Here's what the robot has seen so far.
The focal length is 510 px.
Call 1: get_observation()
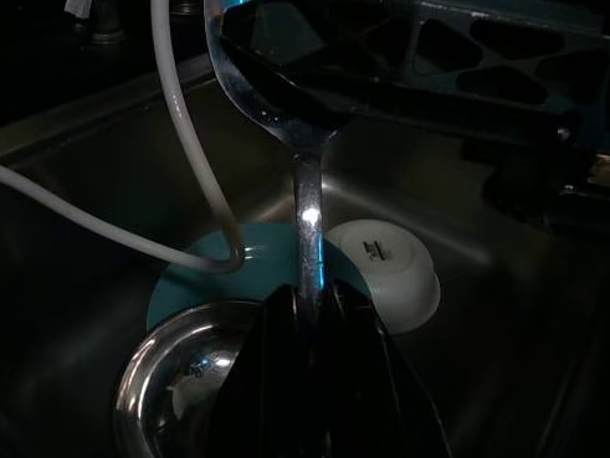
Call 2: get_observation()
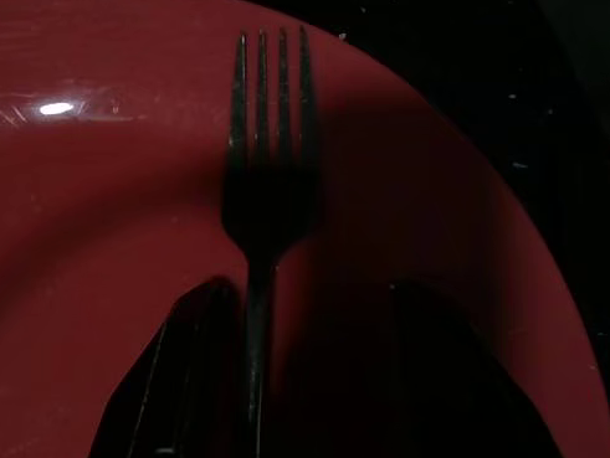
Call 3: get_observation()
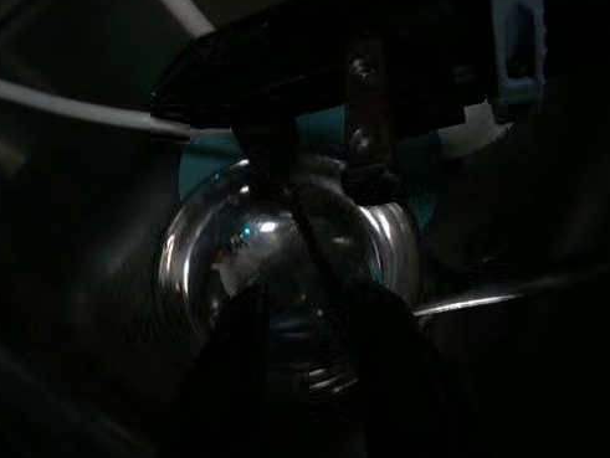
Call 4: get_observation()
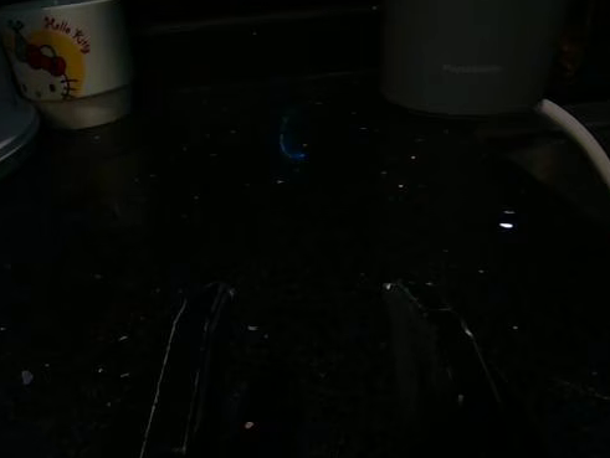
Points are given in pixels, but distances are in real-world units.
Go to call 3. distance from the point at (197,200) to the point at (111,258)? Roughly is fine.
Approx. 90 mm
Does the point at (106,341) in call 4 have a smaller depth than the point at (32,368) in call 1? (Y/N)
Y
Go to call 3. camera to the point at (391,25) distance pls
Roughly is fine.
Approx. 125 mm
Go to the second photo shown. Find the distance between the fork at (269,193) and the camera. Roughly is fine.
Approx. 115 mm
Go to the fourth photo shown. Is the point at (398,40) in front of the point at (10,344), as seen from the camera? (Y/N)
N
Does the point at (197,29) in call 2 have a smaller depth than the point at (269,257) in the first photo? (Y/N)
Y
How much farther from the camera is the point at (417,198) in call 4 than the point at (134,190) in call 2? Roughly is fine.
133 mm
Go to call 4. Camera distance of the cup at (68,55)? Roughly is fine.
Approx. 332 mm
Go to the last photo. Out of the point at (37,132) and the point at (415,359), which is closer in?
The point at (415,359)
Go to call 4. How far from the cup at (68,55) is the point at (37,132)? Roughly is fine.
Approx. 66 mm
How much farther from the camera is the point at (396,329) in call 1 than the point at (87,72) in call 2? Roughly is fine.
364 mm
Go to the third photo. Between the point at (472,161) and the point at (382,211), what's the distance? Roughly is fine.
Approx. 138 mm
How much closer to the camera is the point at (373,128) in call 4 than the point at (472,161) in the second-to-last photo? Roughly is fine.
60 mm
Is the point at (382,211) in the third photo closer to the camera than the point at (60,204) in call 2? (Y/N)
N
